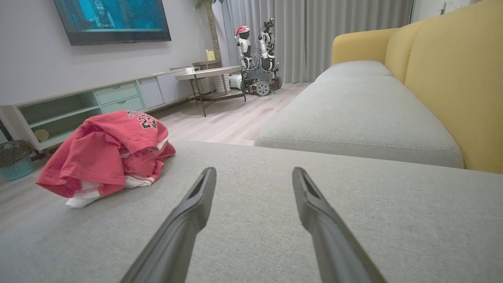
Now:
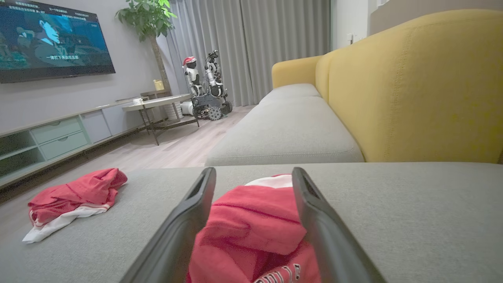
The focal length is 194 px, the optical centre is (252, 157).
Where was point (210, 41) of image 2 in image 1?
[266, 9]
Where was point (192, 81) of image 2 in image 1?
[243, 52]
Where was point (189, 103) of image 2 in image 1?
[238, 76]
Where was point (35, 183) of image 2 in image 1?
hidden
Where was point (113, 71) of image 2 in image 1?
[169, 39]
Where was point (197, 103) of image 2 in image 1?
[246, 77]
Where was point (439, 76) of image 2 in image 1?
out of view
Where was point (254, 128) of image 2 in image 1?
[315, 107]
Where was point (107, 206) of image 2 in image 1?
[152, 179]
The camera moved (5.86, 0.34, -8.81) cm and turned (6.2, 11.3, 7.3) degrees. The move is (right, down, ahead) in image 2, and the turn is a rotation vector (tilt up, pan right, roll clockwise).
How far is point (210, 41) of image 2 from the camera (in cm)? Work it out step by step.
In image 1: (266, 9)
Lens distortion: small
With the camera's turn undone = (266, 9) rotated by (-6.2, -11.3, -7.3) degrees = (211, 40)
Shift in x = 211 − 210 = 1 px, too small to triangulate
Estimated depth ≈ 353.5 cm
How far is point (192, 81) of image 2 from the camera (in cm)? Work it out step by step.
In image 1: (243, 52)
Lens distortion: small
With the camera's turn undone = (243, 52) rotated by (-6.2, -11.3, -7.3) degrees = (193, 79)
Shift in y = 79 − 81 = -2 px, too small to triangulate
Estimated depth ≈ 353.3 cm
